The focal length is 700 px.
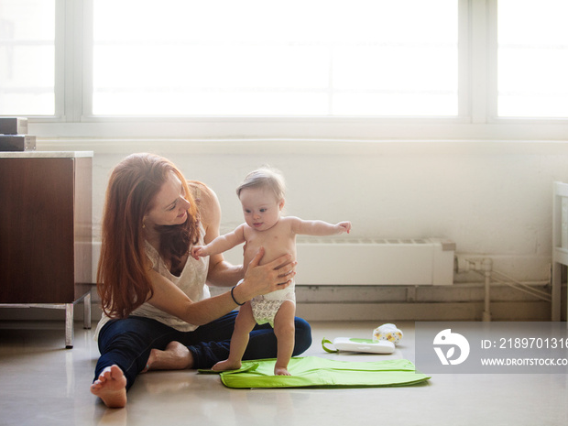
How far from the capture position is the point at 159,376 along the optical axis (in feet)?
7.99

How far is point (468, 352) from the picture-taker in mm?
2794

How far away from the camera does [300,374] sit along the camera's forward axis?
7.89ft

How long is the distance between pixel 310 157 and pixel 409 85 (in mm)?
634

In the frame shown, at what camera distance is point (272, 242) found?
7.85 feet

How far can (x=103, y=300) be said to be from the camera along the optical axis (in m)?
2.44

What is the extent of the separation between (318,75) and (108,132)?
1.08 m

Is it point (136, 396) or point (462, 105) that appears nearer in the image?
point (136, 396)

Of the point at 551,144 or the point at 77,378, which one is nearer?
the point at 77,378

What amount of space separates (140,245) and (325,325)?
1.23 meters

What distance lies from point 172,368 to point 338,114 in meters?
1.63

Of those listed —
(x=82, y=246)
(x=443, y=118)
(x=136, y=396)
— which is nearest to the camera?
(x=136, y=396)

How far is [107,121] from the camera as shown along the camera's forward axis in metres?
3.46

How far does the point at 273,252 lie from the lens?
238cm

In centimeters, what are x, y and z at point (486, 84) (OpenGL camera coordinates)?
(102, 64, -354)

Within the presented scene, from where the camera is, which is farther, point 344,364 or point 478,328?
point 478,328

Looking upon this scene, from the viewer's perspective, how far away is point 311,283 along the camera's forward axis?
3349 mm

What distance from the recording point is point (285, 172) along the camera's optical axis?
3.47m

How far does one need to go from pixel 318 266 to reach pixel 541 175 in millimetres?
1209

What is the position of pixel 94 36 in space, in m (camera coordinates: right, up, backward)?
(-0.94, 0.88, -3.49)

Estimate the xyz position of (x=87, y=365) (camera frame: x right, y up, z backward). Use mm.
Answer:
(-735, -572, -2615)

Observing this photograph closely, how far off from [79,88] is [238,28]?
85 centimetres

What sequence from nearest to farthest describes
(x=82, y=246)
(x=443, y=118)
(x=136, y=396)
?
(x=136, y=396)
(x=82, y=246)
(x=443, y=118)
